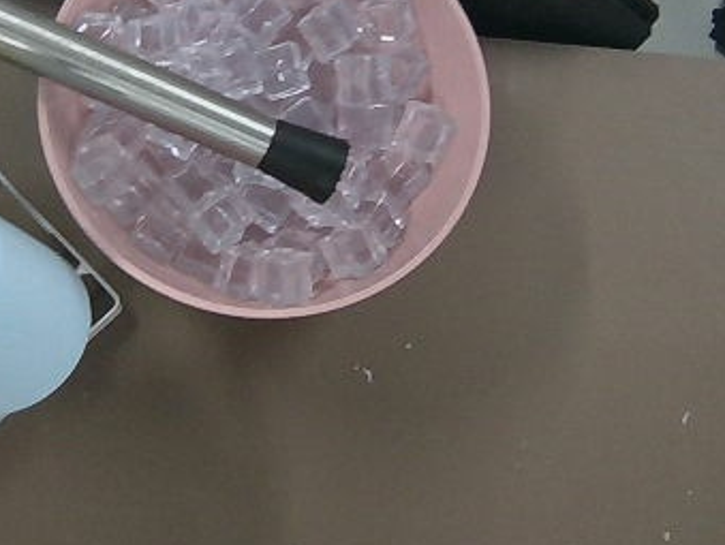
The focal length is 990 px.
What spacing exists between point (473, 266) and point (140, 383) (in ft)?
0.594

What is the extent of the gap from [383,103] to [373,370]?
0.135 meters

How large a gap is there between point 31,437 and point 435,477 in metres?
0.198

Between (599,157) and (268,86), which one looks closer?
(268,86)

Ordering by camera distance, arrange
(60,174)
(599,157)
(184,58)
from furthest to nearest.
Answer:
(599,157)
(184,58)
(60,174)

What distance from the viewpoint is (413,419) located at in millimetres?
508

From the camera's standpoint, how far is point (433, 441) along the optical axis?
1.666ft

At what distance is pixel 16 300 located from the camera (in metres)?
0.353

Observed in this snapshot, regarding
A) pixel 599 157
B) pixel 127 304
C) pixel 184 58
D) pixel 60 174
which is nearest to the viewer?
pixel 60 174

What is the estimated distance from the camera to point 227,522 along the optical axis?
0.488 m

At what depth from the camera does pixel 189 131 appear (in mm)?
422

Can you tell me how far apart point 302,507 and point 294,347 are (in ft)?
0.254

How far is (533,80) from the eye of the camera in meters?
0.550

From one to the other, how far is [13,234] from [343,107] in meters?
0.178

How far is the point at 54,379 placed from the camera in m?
0.398

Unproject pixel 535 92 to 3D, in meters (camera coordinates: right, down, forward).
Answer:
(0.096, -0.100, 0.548)

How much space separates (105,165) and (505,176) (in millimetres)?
214

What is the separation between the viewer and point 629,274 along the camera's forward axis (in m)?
0.536

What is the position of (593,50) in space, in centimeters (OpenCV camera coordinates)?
(13.0, -12.5, 55.8)

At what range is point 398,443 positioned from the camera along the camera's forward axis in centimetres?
50.5

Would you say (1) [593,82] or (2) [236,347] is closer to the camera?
(2) [236,347]

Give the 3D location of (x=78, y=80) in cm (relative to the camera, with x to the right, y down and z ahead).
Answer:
(-11.9, -8.0, 40.6)

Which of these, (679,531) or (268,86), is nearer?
(268,86)
